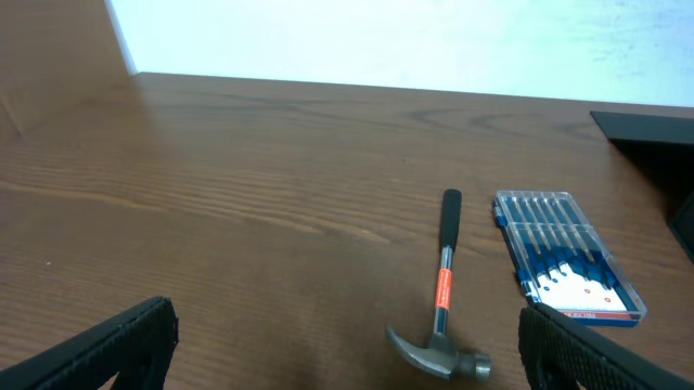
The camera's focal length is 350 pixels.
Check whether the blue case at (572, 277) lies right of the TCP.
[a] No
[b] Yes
b
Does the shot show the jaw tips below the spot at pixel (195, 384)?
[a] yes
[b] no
b
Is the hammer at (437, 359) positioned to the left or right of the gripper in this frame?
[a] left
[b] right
b
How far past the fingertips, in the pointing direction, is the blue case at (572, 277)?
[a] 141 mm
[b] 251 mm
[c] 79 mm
a
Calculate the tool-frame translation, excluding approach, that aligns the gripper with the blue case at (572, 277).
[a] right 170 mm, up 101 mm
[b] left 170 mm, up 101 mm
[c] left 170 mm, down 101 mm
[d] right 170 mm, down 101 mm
d
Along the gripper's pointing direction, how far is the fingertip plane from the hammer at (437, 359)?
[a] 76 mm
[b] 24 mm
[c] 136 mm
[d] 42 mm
a
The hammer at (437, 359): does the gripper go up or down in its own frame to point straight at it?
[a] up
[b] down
b
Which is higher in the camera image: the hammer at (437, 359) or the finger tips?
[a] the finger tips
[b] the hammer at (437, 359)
a
